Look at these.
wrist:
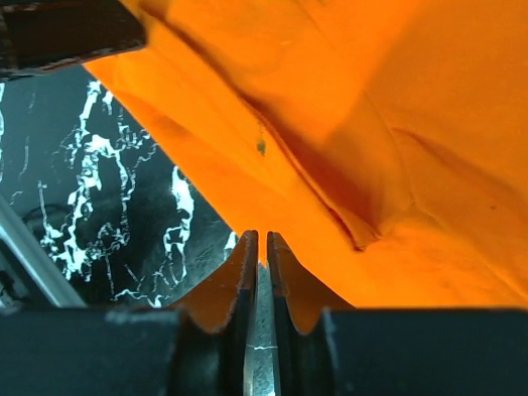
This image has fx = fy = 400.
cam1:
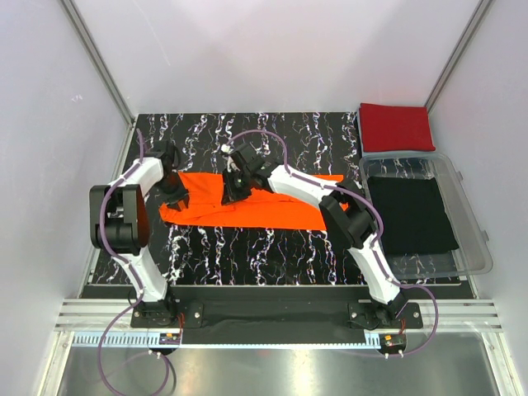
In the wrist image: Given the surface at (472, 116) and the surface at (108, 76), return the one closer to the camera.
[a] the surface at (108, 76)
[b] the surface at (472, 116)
b
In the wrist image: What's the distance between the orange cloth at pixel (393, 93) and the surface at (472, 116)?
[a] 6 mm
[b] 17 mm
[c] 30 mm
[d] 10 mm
c
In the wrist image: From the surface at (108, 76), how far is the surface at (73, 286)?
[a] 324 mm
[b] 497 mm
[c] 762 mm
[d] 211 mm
d
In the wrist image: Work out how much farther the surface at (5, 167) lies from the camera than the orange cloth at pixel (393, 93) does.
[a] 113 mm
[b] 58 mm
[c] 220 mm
c
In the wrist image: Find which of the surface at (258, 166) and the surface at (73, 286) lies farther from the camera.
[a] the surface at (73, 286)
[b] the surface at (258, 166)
a
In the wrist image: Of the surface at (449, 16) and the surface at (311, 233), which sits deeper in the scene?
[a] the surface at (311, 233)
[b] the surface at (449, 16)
a
